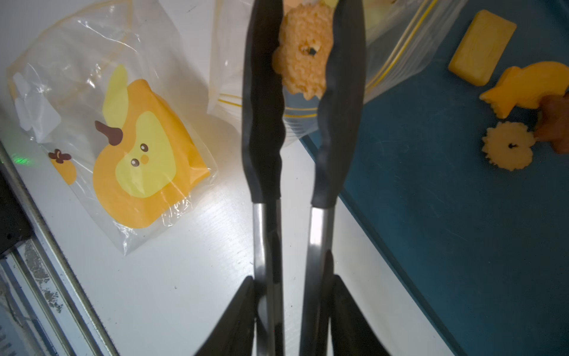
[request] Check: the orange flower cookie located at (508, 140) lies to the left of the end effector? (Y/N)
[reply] N
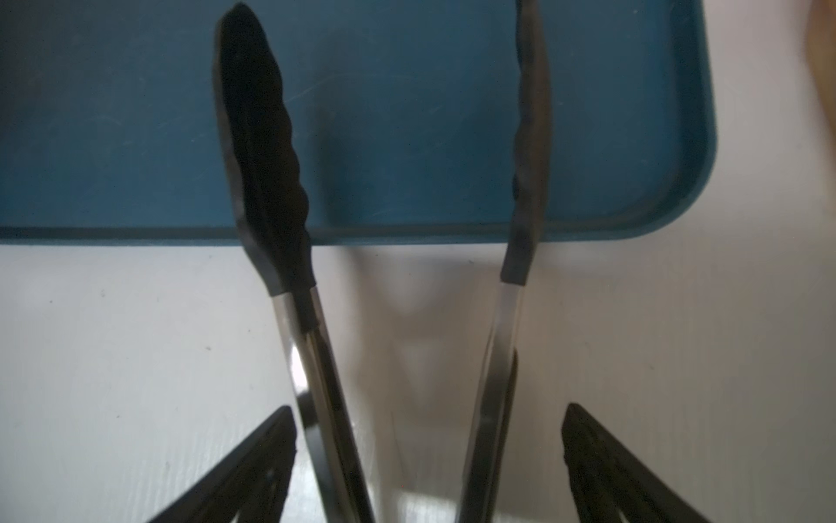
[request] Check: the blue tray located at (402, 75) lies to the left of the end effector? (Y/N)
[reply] Y
